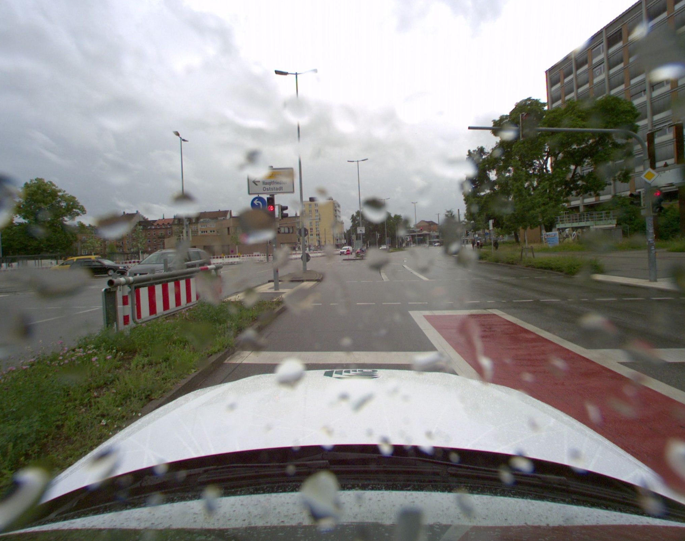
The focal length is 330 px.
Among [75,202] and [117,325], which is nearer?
[117,325]

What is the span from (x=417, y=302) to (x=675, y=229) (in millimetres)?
38771

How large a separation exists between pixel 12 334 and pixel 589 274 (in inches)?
709

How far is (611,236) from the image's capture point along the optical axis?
29655 millimetres

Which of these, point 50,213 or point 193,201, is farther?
point 50,213

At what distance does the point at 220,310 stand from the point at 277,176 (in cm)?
744

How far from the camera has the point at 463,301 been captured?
28.7 feet

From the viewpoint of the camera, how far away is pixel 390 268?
22785 mm

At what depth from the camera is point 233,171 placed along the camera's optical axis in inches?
455

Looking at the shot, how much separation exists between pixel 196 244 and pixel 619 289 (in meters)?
54.6

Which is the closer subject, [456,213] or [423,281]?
[423,281]

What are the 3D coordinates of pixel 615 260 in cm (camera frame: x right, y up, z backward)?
(1552, 58, -1852)

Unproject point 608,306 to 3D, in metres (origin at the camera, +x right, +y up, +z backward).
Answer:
(6.07, -0.80, -7.51)

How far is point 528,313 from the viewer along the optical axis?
715 centimetres

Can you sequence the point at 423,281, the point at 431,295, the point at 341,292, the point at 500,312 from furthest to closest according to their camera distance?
1. the point at 423,281
2. the point at 341,292
3. the point at 431,295
4. the point at 500,312

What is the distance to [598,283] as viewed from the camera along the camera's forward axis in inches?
463

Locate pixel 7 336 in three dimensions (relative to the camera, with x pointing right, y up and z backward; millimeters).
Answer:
(-4825, -924, -4874)

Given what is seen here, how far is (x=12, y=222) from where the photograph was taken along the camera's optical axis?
74.0m

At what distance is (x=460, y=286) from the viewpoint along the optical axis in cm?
1182

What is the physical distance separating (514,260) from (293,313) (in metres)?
18.4

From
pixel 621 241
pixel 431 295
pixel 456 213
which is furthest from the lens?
pixel 456 213

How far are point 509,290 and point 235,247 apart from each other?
5325 cm

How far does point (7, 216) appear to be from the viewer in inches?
2903
